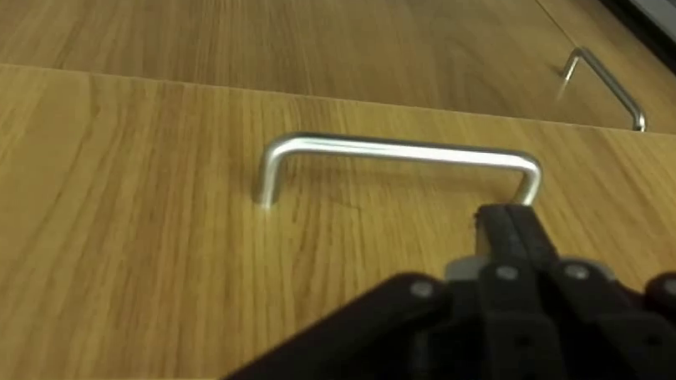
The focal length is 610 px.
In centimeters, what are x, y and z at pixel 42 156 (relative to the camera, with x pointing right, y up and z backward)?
(-10.6, 1.2, -23.0)

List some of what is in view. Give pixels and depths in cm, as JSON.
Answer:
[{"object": "silver drawer handle", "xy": [399, 151], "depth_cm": 21.8}]

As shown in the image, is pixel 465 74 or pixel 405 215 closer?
pixel 405 215

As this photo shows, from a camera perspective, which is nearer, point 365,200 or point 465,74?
point 365,200

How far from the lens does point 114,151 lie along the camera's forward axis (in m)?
0.240

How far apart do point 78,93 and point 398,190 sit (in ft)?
0.453

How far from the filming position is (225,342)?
18.5 cm

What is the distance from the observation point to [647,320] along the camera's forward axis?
0.329ft

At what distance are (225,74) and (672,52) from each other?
1.264 ft

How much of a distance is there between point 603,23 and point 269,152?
18.63 inches

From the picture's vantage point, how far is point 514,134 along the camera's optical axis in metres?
0.295

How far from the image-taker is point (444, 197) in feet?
0.825

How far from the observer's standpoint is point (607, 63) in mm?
498

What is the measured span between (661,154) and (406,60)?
197 millimetres

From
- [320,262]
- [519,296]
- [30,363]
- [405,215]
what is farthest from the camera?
[405,215]

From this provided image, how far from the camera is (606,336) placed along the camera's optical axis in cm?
9.7

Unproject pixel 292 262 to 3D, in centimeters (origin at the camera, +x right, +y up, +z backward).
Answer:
(-1.5, -2.5, -21.3)

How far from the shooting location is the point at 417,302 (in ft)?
0.378
